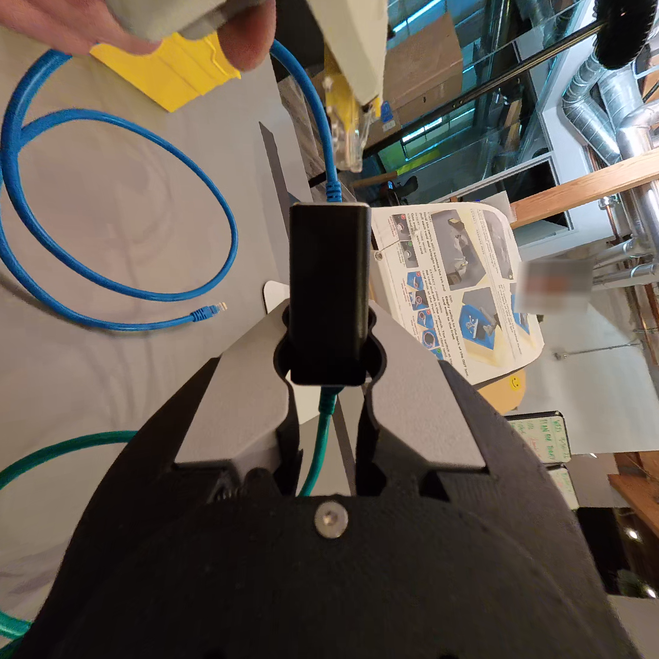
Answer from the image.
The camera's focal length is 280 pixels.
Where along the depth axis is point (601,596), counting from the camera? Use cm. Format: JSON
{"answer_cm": 4.4}
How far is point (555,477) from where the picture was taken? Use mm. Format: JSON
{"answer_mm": 1325}
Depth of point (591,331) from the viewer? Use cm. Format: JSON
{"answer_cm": 366.3}
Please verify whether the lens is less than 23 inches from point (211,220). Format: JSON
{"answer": true}
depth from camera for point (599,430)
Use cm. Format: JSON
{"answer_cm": 367.7}
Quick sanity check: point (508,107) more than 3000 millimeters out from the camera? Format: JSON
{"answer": true}
